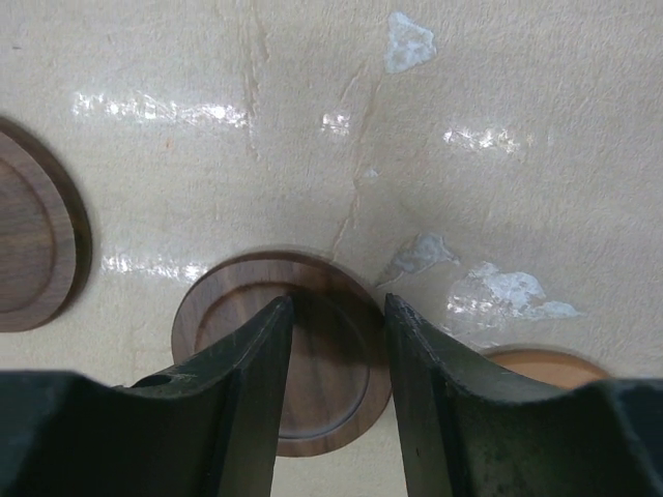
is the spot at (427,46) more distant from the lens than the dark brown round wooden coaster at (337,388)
no

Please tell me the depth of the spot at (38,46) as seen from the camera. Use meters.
0.141 m

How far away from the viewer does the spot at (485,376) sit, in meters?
0.075 m

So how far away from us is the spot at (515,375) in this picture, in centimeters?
7.7 cm

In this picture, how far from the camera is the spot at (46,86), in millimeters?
144 mm

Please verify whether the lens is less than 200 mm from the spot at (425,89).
yes

